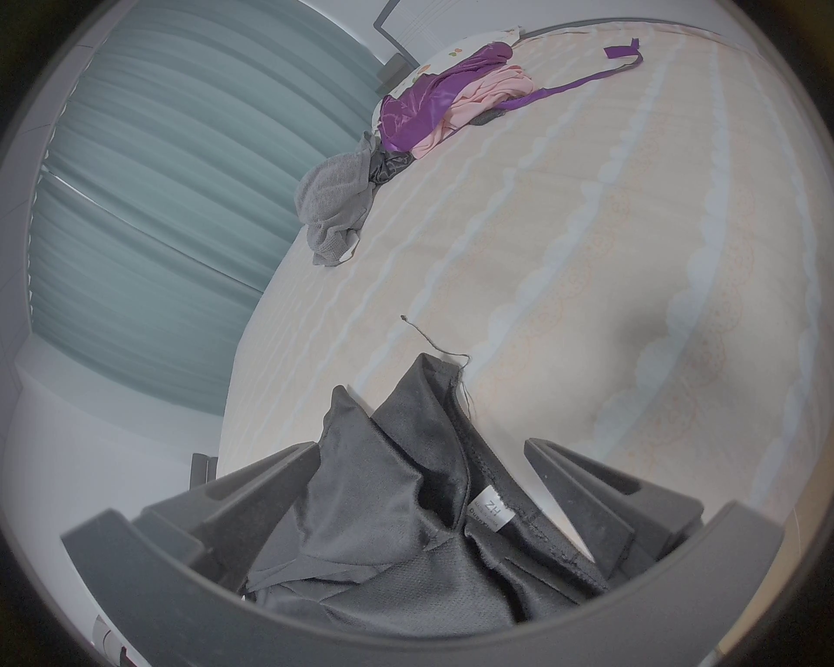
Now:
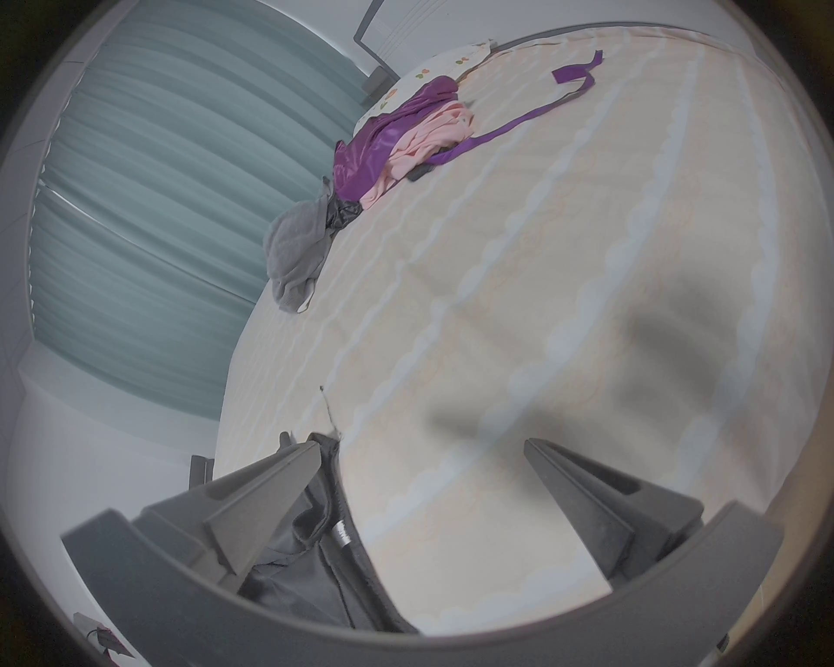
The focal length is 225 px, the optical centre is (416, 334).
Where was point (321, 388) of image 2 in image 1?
[403, 318]
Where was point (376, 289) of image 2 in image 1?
[476, 200]
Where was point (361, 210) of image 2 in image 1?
[413, 159]
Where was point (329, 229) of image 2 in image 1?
[371, 183]
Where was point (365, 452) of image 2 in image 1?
[526, 363]
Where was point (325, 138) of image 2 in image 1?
[341, 123]
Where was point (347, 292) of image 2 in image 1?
[424, 217]
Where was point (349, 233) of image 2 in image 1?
[403, 179]
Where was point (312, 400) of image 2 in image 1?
[387, 337]
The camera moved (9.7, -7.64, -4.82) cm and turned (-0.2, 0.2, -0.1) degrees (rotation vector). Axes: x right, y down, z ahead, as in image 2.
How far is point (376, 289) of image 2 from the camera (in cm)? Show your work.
Same point in image 1: (476, 200)
Lens distortion: too large to triangulate
Depth by eye: about 23.4 cm
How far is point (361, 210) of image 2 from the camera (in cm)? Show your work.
Same point in image 1: (413, 159)
Lens distortion: too large to triangulate
Depth by eye: about 38.7 cm
